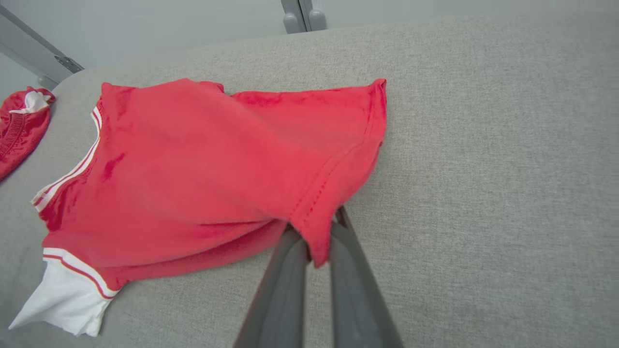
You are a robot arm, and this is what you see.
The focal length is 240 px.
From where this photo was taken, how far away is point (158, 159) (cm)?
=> 26.9 cm, roughly.
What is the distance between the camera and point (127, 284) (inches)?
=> Its depth is about 9.5 in.
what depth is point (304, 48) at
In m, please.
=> Close to 0.335 m.
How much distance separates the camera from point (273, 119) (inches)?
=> About 10.2 in from the camera.
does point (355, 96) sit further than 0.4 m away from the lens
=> no
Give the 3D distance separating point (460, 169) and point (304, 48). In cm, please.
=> Roughly 25.6 cm in a straight line.
